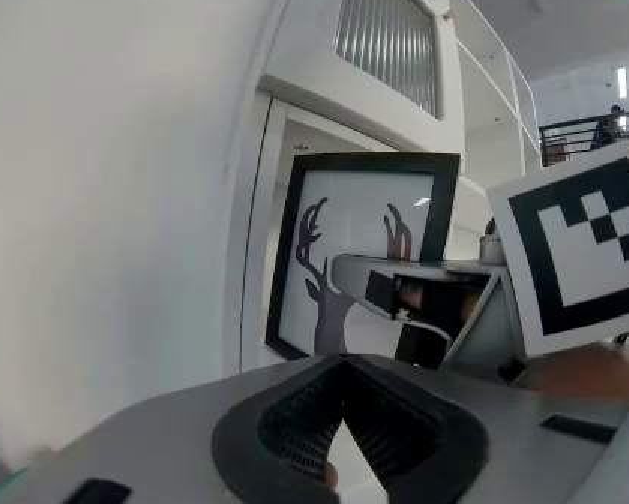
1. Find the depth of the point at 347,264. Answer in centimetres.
About 15.1 centimetres.
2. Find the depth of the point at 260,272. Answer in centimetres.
About 18.5 centimetres.
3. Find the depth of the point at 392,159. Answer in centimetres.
About 15.7 centimetres.
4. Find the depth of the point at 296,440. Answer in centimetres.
About 7.3 centimetres.
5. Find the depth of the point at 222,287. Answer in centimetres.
About 17.3 centimetres.
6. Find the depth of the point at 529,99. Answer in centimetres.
About 57.8 centimetres.
